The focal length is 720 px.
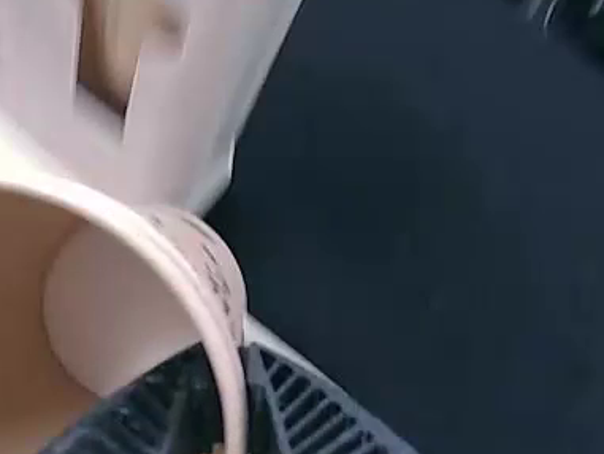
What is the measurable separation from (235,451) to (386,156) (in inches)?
10.53

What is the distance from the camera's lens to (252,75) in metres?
0.254

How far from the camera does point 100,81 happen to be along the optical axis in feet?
0.807

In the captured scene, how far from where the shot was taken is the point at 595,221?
0.384m

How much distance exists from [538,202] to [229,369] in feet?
0.982

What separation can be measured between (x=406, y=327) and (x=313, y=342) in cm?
4.5

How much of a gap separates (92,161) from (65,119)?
0.067 feet

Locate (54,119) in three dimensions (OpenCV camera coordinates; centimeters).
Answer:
(-9.5, -4.1, 27.7)

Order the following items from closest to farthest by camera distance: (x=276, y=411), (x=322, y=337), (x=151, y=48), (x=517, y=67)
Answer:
(x=276, y=411)
(x=151, y=48)
(x=322, y=337)
(x=517, y=67)

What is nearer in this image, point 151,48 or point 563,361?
point 151,48

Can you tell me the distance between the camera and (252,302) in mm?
307

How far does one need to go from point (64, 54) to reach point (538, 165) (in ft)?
0.842

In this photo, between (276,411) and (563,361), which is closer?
(276,411)

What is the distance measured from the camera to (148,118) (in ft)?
0.807

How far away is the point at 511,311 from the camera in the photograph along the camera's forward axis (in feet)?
1.120

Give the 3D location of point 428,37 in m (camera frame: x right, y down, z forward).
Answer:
(0.073, -0.108, 0.418)

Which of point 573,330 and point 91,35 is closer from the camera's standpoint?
point 91,35

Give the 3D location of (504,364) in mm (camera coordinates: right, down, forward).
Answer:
(92, 62, 327)

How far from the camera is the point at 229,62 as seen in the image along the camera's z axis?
21.7 centimetres

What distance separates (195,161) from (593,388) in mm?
211

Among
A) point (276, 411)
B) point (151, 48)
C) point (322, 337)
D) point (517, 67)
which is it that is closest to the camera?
point (276, 411)

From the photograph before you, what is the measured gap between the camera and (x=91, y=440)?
0.323 feet

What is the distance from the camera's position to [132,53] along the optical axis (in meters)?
0.227
